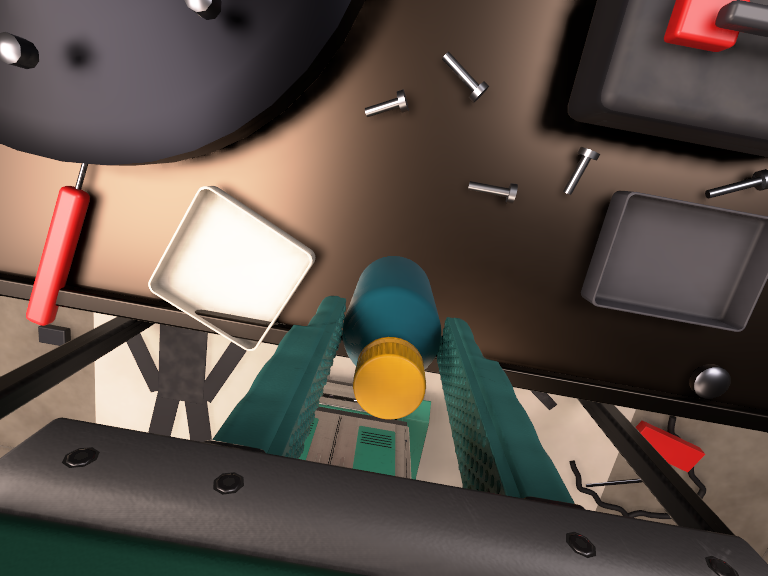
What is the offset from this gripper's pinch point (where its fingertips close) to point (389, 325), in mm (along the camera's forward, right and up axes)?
(-28, -2, 4)

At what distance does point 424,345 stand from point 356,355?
32 millimetres

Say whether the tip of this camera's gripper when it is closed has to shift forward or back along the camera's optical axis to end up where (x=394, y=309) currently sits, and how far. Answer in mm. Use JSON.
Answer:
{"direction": "back", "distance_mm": 21}

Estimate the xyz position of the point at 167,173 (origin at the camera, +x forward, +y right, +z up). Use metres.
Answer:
(0.476, -0.252, 0.134)

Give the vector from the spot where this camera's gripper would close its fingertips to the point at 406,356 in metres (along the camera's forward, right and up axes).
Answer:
(-0.055, 0.004, -0.005)

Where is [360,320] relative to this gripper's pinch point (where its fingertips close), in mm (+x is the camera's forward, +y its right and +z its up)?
(-18, -15, 6)

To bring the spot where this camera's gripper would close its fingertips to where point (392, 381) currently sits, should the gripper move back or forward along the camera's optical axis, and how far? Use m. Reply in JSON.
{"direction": "back", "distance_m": 0.054}

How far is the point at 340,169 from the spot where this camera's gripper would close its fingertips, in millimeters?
309

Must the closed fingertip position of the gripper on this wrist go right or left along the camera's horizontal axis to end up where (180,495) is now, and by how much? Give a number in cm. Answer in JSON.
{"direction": "left", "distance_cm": 3.5}

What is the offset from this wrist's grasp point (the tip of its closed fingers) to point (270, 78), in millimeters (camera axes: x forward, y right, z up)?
(181, -112, 220)

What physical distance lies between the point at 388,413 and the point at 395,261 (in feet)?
0.381

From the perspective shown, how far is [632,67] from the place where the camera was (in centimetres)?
35.1

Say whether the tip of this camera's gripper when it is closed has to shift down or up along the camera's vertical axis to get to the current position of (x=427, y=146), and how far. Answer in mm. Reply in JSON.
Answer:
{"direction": "up", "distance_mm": 180}

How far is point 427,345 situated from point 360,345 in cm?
3.1

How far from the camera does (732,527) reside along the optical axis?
1.510 meters

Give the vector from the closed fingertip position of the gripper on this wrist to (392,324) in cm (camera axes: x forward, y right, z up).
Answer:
(-2.7, -0.1, 0.5)

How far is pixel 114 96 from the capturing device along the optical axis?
39.1cm

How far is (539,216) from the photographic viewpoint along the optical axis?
47.5cm

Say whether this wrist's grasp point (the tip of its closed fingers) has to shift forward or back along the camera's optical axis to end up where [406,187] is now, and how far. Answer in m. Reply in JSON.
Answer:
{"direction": "forward", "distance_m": 0.264}

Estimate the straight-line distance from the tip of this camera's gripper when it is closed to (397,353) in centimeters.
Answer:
5.5
